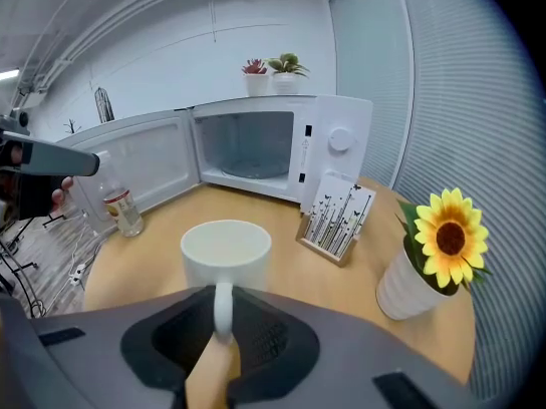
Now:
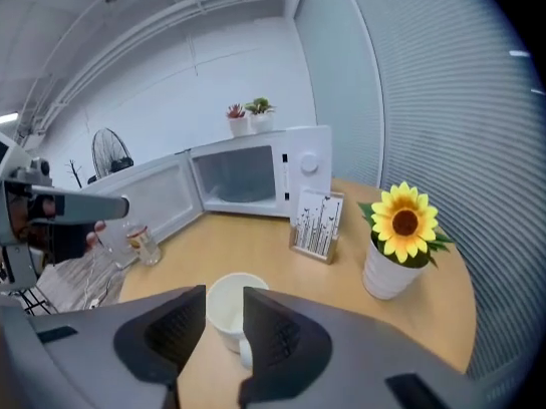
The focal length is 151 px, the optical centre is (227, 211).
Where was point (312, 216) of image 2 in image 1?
[333, 205]
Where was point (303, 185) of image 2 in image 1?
[327, 167]
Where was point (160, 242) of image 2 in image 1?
[143, 211]
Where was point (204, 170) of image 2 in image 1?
[206, 134]
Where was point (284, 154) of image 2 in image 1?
[308, 126]
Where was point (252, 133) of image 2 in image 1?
[272, 95]
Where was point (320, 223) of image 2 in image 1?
[341, 216]
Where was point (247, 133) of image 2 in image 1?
[266, 94]
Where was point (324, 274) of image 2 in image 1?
[333, 277]
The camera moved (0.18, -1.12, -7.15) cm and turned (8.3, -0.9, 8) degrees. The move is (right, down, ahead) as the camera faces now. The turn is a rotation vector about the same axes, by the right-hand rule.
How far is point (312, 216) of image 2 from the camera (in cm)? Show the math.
Match in image 1: (333, 205)
Lens distortion: too large to triangulate
Depth ≈ 29.4 cm
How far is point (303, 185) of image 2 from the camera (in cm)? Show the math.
Match in image 1: (327, 167)
Lens distortion: too large to triangulate
Depth ≈ 32.9 cm
